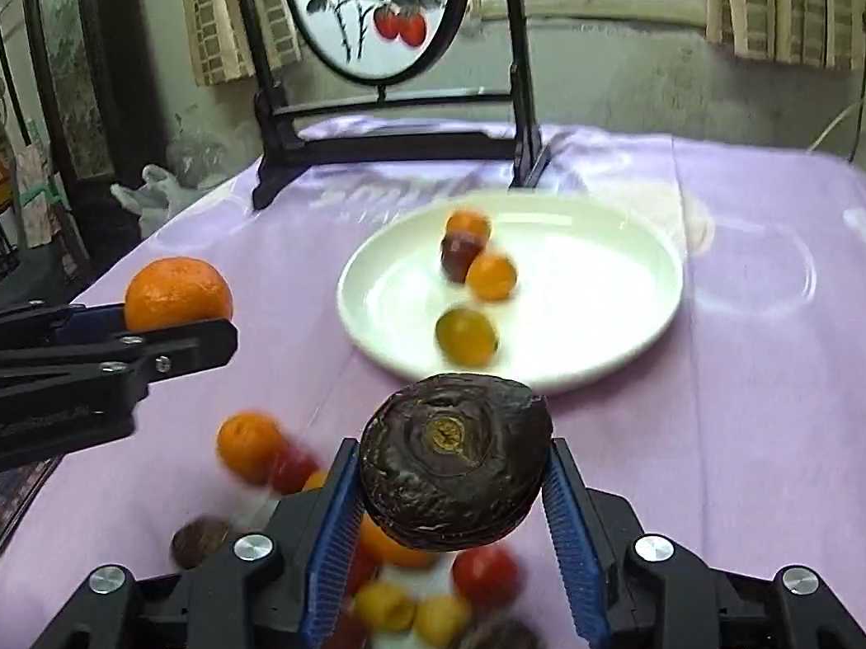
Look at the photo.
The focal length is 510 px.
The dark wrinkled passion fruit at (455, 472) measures 4.2 centimeters across.
